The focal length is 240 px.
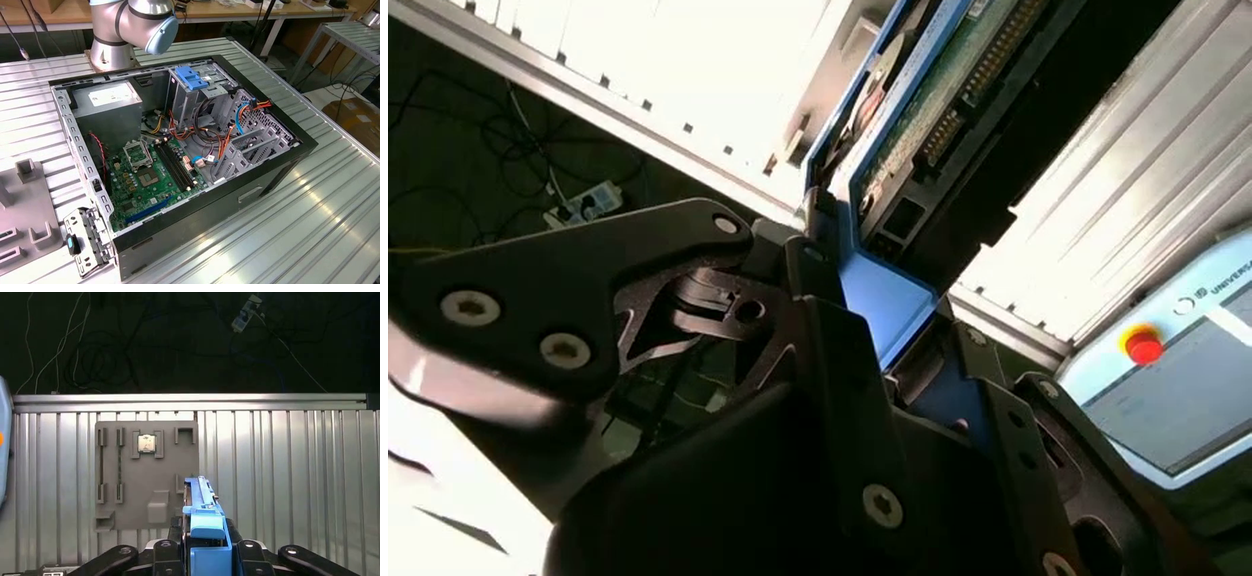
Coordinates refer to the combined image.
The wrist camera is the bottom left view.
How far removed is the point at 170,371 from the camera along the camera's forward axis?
4.281ft

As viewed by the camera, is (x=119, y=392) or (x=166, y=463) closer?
(x=166, y=463)

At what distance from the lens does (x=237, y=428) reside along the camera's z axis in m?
0.491

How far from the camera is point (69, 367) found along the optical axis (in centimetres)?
128.1

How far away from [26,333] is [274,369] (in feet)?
4.539

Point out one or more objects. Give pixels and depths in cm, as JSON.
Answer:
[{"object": "grey fixture plate", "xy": [127, 487], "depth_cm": 46.5}, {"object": "disk", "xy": [201, 495], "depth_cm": 17.6}, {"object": "ribbed aluminium table", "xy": [297, 469], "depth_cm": 49.5}]

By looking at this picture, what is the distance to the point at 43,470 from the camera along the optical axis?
463 millimetres

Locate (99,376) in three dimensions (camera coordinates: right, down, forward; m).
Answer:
(-0.495, -0.316, 1.286)

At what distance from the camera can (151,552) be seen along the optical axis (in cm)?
10.6

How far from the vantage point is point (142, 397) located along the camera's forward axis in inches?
18.89

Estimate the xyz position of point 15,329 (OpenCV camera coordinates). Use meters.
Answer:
(-0.954, -0.574, 1.276)

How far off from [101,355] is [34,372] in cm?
37.6

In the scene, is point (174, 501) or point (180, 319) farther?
point (180, 319)

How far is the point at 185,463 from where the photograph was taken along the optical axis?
475 millimetres

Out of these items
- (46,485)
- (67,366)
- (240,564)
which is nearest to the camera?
(240,564)

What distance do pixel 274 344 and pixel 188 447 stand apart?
3.708ft

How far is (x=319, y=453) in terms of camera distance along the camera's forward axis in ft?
1.642

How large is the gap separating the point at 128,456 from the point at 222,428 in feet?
0.648
